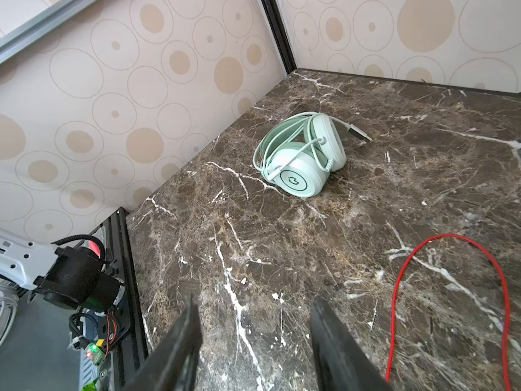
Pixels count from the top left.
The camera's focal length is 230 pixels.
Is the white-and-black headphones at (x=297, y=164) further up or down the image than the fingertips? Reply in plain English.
The white-and-black headphones at (x=297, y=164) is further up in the image.
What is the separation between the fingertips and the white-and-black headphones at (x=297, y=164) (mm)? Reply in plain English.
The white-and-black headphones at (x=297, y=164) are 294 mm away.
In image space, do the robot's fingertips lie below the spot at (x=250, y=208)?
Yes.
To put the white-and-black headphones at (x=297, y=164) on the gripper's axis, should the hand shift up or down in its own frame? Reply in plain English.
The gripper should go down.
